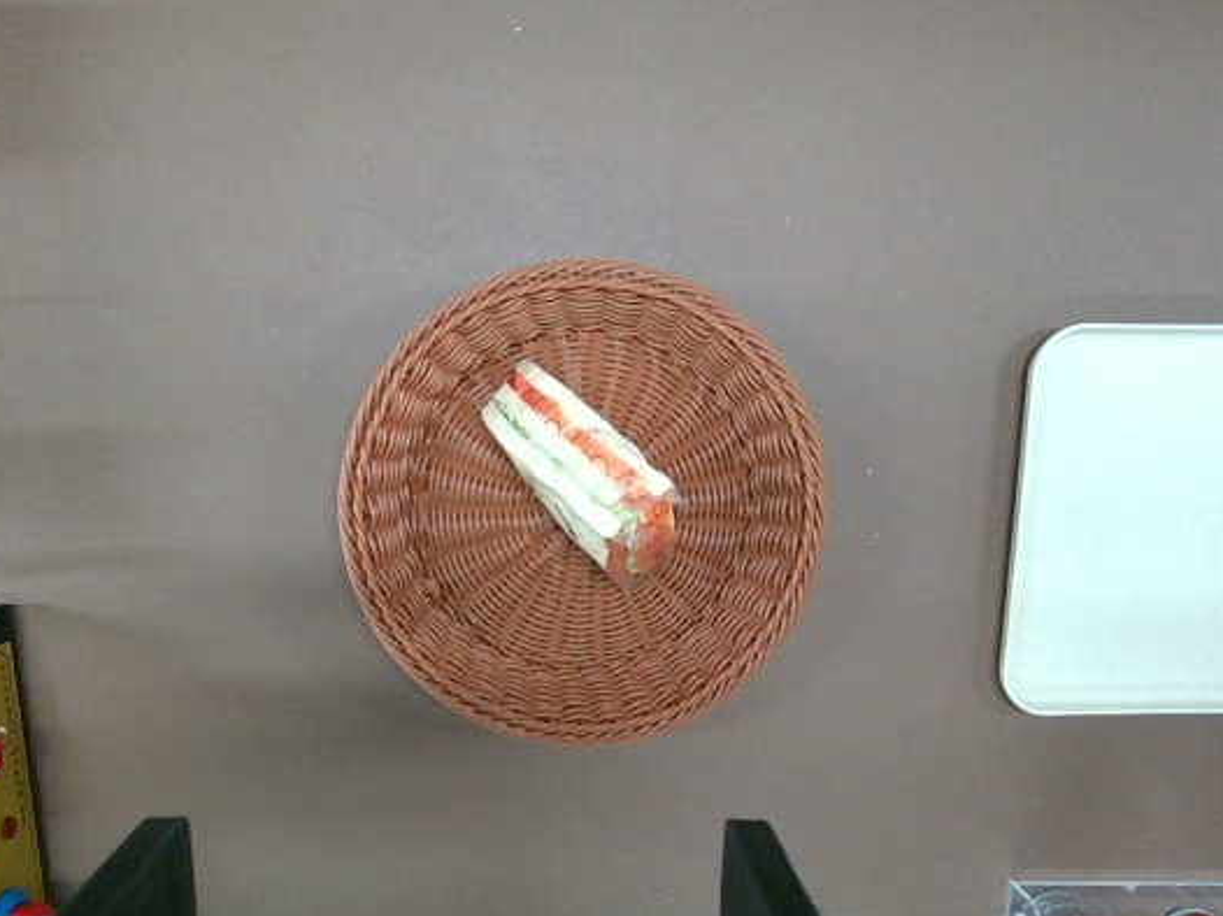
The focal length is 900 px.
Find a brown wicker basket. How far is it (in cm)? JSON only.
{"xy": [487, 603], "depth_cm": 58.8}
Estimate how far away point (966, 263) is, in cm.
57.9
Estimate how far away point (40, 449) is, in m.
0.578
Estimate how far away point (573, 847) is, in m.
0.632
